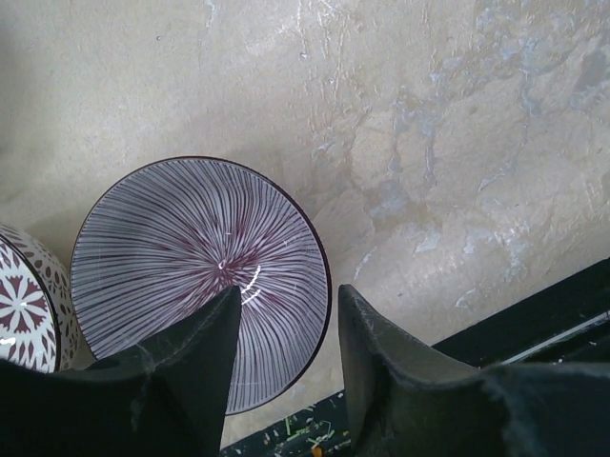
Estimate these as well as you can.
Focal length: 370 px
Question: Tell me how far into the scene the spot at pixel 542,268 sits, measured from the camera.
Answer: 20.6 cm

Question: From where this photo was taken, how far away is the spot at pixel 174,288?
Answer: 18.6 cm

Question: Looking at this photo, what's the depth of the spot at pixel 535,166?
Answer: 19.9 cm

